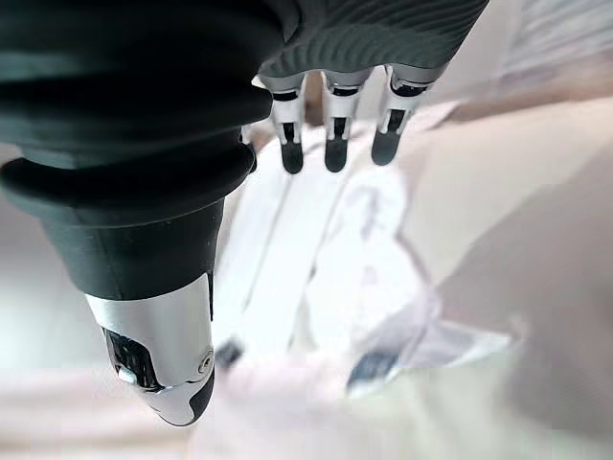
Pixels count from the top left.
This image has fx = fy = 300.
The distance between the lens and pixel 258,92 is 70 millimeters.
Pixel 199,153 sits 65 millimeters from the camera.
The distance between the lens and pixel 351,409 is 410 millimeters.
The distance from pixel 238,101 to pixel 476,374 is 331 millimeters.
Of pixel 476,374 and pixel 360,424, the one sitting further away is pixel 360,424.
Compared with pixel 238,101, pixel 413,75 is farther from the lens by 46 millimeters.
